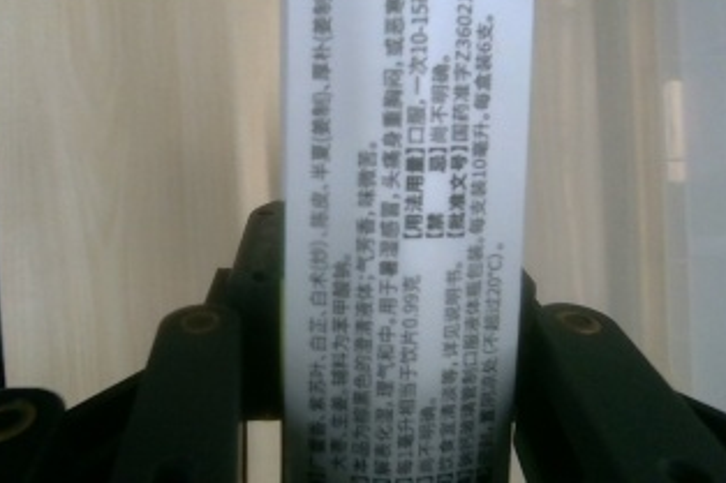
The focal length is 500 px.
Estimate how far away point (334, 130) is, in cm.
6.4
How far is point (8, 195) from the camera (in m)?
0.288
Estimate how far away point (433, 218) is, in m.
0.065
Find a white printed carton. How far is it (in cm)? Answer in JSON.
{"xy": [408, 181], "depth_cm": 6.4}
